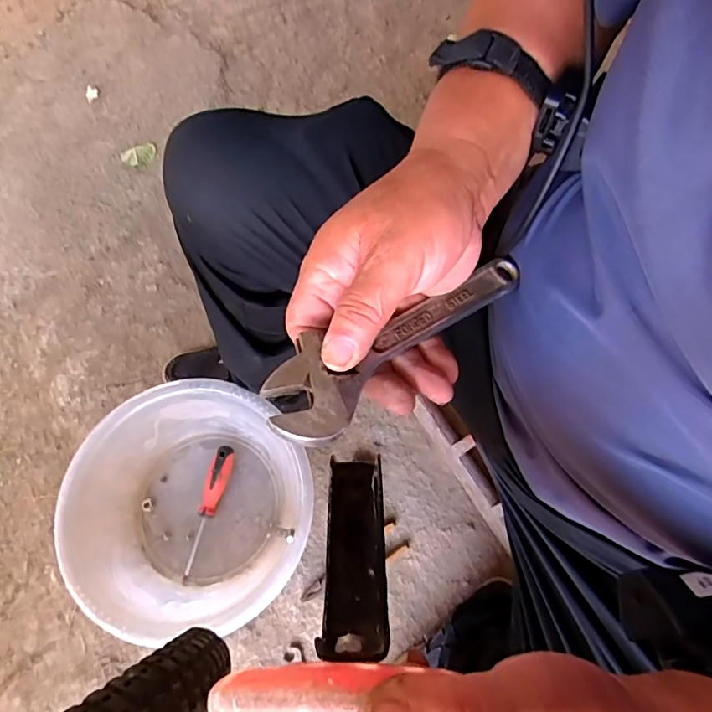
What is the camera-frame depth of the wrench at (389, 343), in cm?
26.8
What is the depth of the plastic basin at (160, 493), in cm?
71.4
